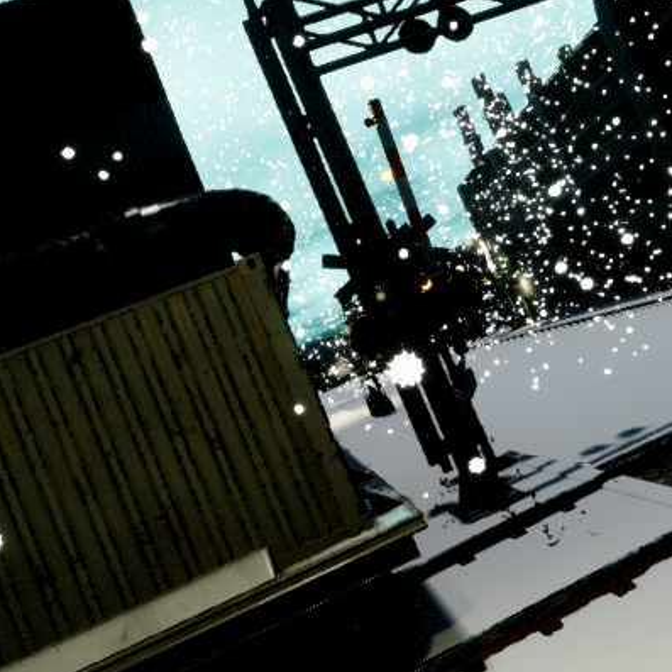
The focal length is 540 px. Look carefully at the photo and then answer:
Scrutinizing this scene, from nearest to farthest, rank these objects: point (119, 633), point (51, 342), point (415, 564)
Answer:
point (119, 633)
point (51, 342)
point (415, 564)

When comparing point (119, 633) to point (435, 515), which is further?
point (435, 515)

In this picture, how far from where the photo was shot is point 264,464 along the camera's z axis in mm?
4744

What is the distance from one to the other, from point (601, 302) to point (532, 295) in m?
9.25

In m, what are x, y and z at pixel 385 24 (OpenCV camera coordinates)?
(0.79, -4.98, 8.79)

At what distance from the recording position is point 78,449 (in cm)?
462

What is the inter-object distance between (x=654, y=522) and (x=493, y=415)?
36.2 feet

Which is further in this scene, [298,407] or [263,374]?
[263,374]

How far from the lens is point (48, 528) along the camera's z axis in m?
4.55

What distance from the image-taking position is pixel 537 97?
121 feet

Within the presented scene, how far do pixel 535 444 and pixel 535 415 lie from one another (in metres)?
2.87

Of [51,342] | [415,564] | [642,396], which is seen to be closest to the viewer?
[51,342]

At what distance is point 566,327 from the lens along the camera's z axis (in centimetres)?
3537

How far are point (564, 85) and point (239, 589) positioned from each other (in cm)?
3783

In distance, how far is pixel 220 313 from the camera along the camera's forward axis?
16.0ft

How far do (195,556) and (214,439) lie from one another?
995mm

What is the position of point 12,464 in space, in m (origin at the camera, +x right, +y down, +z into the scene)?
(-2.71, 1.09, 4.57)

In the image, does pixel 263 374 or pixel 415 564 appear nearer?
pixel 263 374

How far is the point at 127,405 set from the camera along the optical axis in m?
4.69

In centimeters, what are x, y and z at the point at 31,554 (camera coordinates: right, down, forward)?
(-251, 181, 448)

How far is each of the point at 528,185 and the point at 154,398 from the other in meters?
42.5

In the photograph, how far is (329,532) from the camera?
15.5 feet

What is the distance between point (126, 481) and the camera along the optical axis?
15.1 ft
